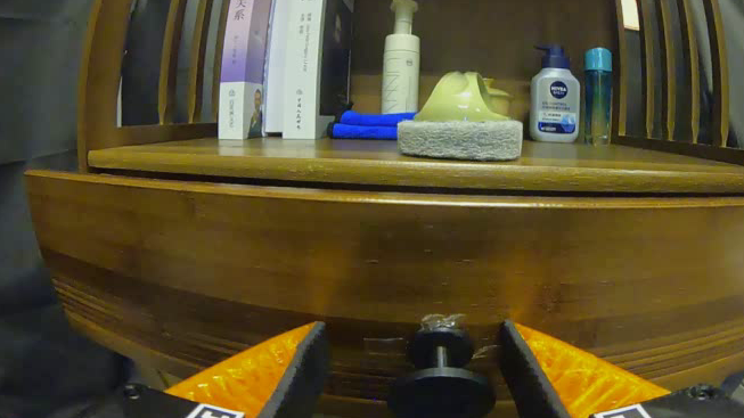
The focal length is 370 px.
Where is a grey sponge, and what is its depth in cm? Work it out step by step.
Location: (447, 140)
Opposite edges: (398, 140), (522, 140)
Size in the image = 522 - 398 = 124 px
Actual size ≈ 6.9 cm
Distance = focal length · actual size / size in the image = 370 · 6.9 / 124 = 20.6 cm
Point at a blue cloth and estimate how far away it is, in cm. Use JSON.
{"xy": [346, 131], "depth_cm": 35.3}
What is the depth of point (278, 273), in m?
0.146
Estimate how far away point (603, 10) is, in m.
0.488
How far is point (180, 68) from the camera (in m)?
0.308
